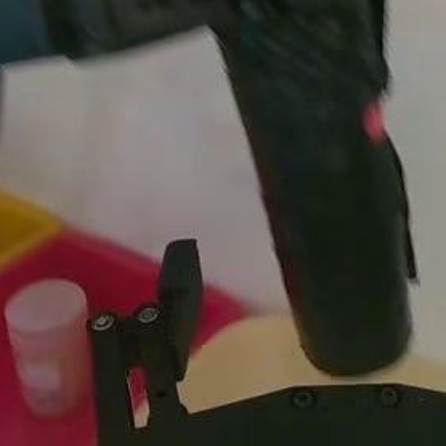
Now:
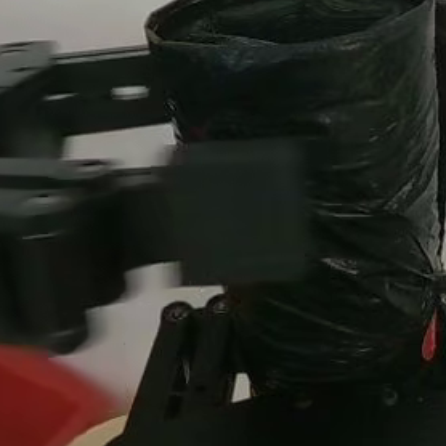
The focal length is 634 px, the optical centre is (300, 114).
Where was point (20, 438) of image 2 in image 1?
hidden
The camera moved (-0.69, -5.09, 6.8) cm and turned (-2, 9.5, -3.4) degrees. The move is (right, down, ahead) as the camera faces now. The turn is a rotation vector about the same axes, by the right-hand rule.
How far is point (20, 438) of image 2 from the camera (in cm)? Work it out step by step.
In image 1: hidden, so can't triangulate
Depth by eye: about 38.4 cm
